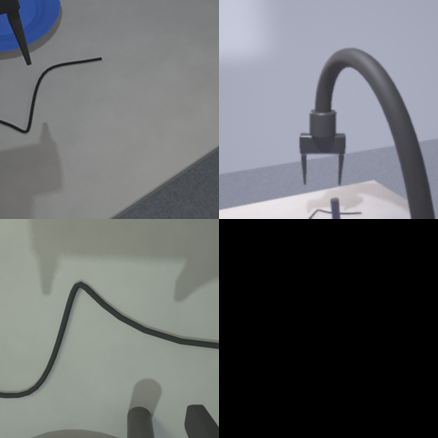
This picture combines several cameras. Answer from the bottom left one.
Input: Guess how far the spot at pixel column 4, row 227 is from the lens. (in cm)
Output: 16.1
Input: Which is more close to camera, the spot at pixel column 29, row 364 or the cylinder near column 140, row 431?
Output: cylinder near column 140, row 431
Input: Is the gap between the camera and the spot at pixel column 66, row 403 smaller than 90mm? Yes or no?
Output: no
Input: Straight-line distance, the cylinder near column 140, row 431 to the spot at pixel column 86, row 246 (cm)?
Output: 14.5
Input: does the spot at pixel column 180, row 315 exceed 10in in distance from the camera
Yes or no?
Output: no
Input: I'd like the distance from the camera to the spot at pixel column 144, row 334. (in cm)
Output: 17.6
